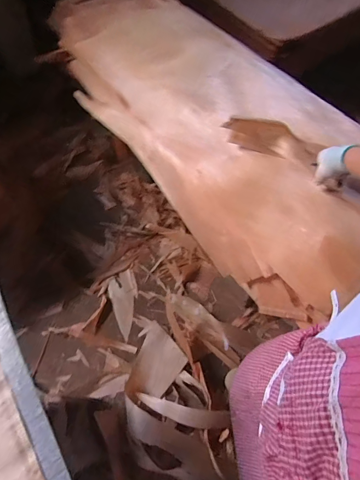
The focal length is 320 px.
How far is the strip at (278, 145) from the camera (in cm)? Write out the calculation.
Endpoints: (222, 125), (319, 152)
Actual size ≈ 25.7 cm
Size in pixels = √((319 − 222)² + (152 − 125)²) = 101 px
Depth = focal length × actual size / size in pixels = 320 × 25.7 / 101 = 81.4 cm
